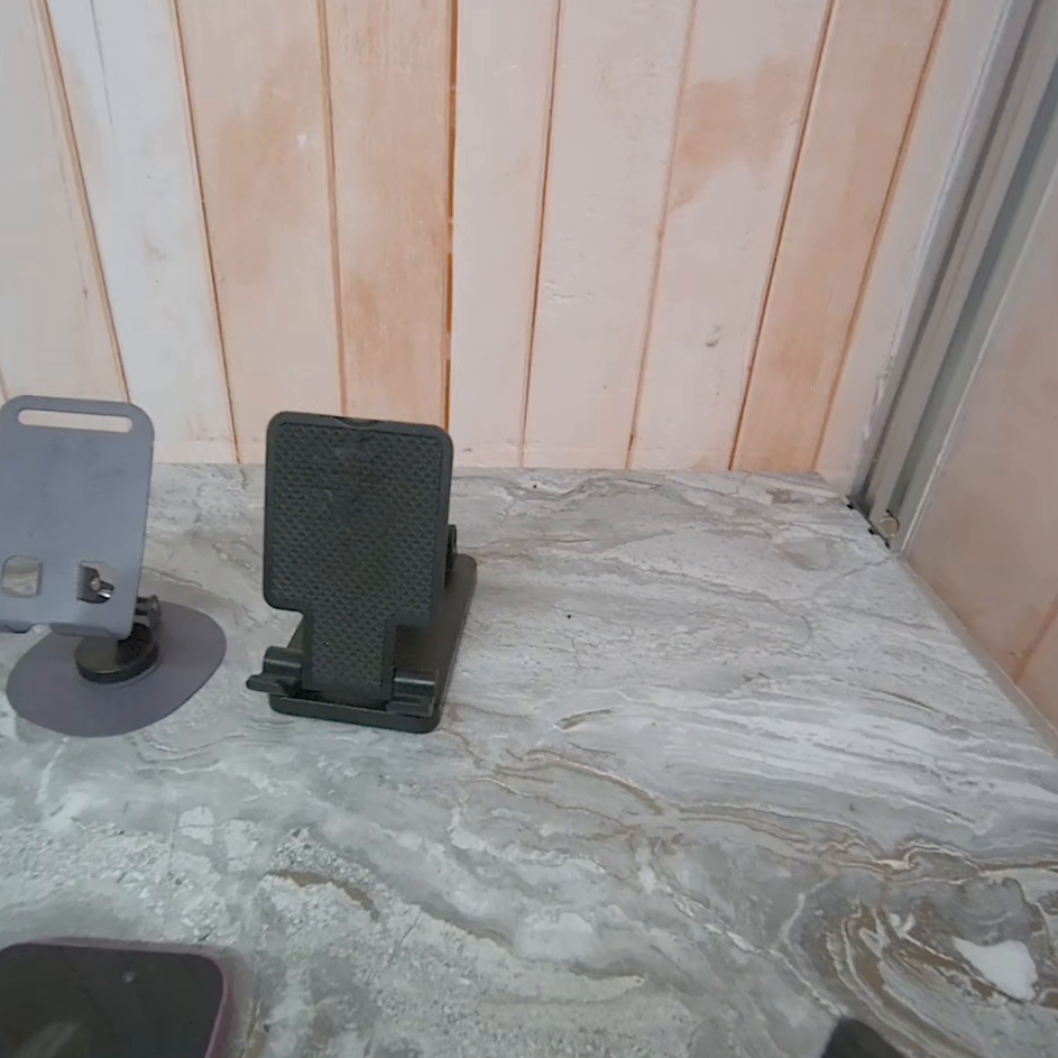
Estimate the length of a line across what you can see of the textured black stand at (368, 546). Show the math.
True size ≈ 10.7 cm
Edges: (354, 724), (378, 420)
Size in the image = sqrt((378 - 354)^2 + (724 - 420)^2) = 305 px
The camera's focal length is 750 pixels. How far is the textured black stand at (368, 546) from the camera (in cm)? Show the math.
Distance from the camera = focal length * true size / size in the image = 750 * 10.7 / 305 = 26.3 cm
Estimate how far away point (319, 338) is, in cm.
44.9
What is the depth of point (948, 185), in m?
0.386
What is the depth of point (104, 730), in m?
0.295
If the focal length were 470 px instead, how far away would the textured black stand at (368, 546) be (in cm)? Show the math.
Distance from the camera = focal length * true size / size in the image = 470 * 10.7 / 305 = 16.5 cm
